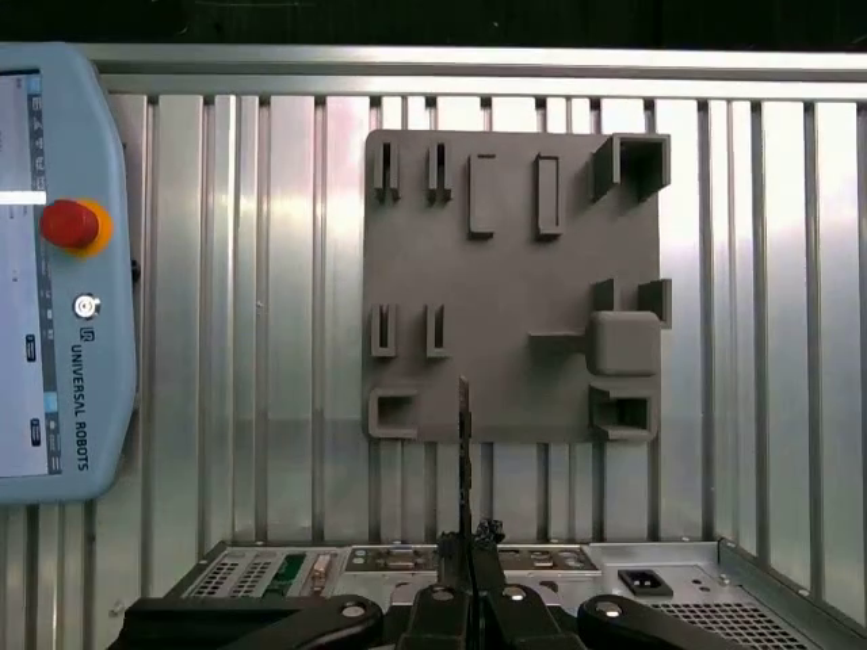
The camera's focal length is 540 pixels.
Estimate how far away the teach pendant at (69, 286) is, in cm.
34.4
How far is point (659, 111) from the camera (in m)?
0.386
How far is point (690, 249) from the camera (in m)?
0.385
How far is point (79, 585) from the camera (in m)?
0.367
